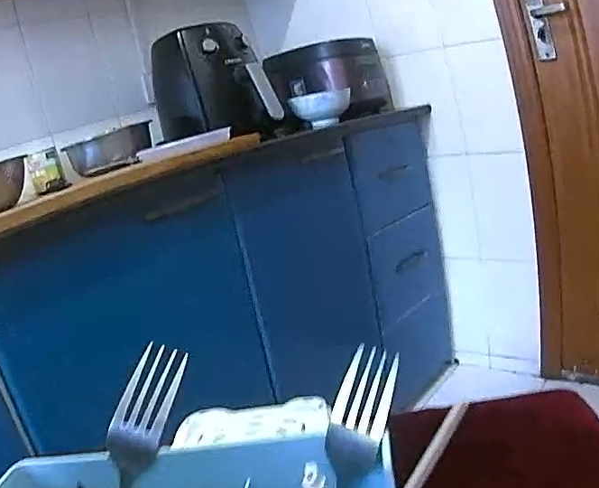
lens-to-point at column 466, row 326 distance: 1.64 meters
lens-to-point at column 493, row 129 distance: 1.42 meters
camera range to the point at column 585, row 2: 1.14 meters
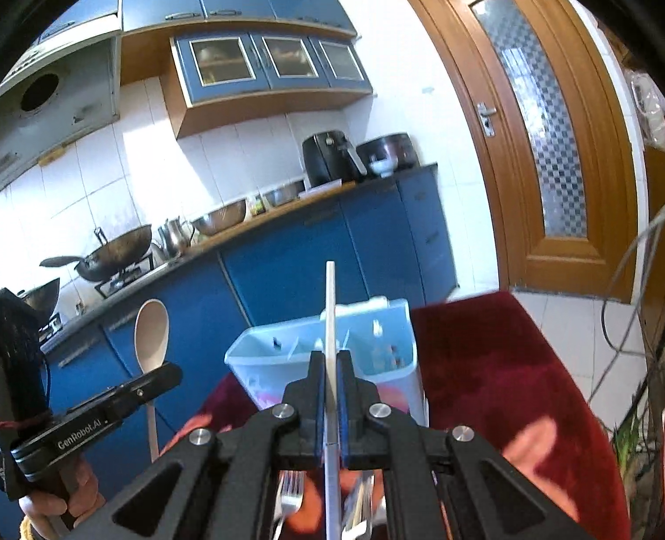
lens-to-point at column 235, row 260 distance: 0.72 meters
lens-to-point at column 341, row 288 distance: 0.97 meters
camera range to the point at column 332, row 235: 0.94 meters
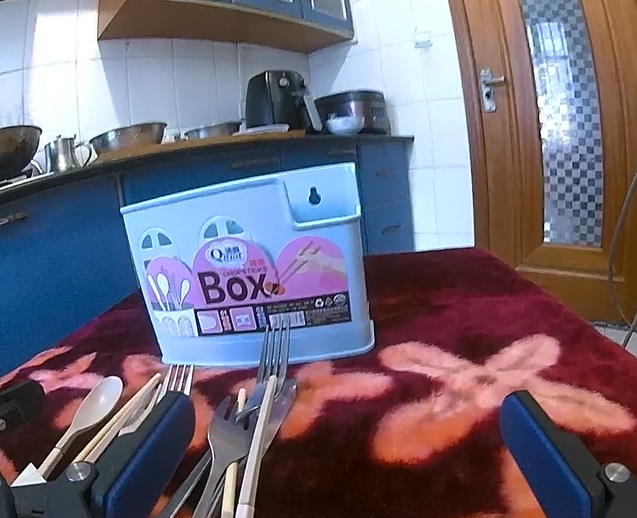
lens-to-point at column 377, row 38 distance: 1.52 meters
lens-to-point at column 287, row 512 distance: 0.13 meters
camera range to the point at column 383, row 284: 0.42 meters
